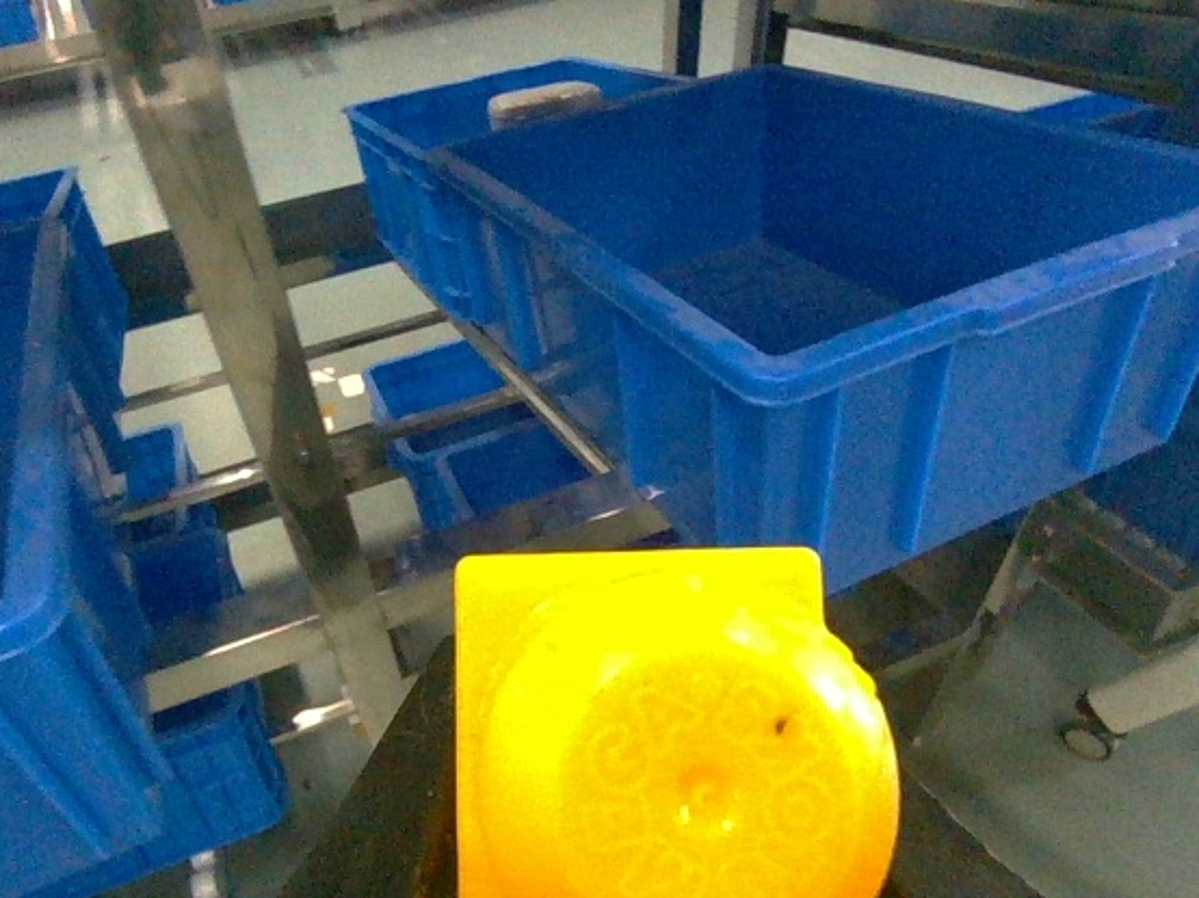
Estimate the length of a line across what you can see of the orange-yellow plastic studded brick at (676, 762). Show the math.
Real span: about 3.5 cm
Edge pixels: (457, 762), (894, 762)
Span in the image = 894 - 457 = 437 px
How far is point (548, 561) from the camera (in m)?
0.078
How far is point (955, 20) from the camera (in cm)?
88.3
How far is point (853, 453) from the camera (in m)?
0.424
